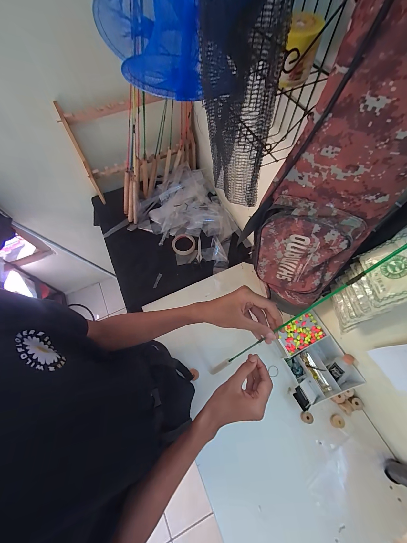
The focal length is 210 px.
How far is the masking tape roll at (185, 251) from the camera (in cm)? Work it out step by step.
Opposite edges: (171, 244), (195, 244)
True size ≈ 10.0 cm
Size in pixels = 195 − 171 = 24 px
Depth = focal length × true size / size in pixels = 210 × 10.0 / 24 = 87.5 cm
